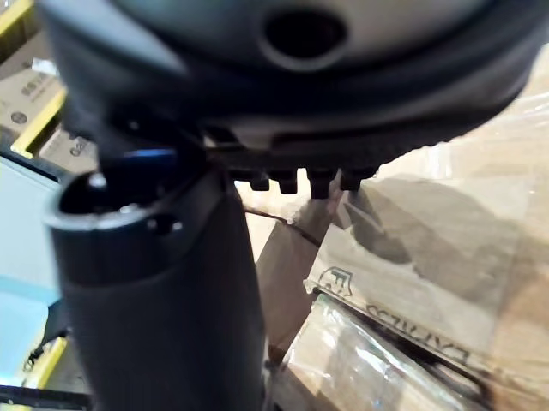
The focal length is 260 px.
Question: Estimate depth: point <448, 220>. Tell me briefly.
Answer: 11.5 cm, roughly.

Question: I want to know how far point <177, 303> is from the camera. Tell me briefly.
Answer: Roughly 5.1 cm.

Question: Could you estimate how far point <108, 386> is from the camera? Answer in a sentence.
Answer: That's 5.2 cm.

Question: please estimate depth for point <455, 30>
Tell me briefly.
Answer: 4.1 cm from the camera.

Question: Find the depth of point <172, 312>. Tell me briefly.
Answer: Somewhere near 5.1 cm.

